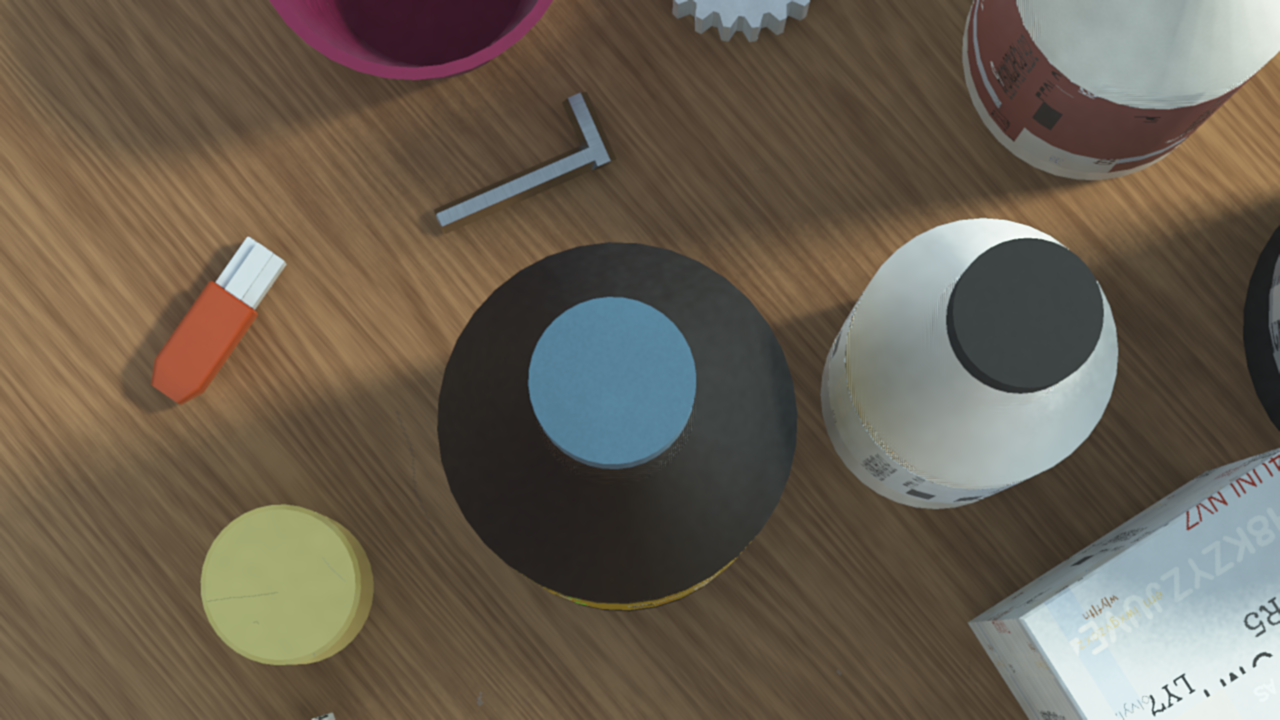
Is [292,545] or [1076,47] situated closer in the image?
[1076,47]

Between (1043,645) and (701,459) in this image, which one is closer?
(701,459)

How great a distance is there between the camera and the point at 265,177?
0.948 m

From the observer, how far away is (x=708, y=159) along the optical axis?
94.8 centimetres

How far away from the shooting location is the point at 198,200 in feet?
3.108

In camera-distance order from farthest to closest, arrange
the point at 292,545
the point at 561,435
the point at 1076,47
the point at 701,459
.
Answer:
the point at 292,545
the point at 1076,47
the point at 701,459
the point at 561,435

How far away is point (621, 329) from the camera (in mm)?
642

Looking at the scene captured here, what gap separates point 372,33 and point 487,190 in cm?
5.2

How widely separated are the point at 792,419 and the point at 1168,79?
0.399 feet

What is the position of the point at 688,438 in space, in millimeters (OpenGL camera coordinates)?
(9, -15, -702)

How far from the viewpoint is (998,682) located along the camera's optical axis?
93.7 centimetres

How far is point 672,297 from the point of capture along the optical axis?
73.1cm

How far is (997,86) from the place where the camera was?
2.952ft

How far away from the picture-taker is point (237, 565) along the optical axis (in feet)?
2.936

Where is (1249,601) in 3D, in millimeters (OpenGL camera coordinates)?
(137, -54, -808)

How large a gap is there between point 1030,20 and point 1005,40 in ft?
0.142

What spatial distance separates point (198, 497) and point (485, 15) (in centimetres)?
14.8
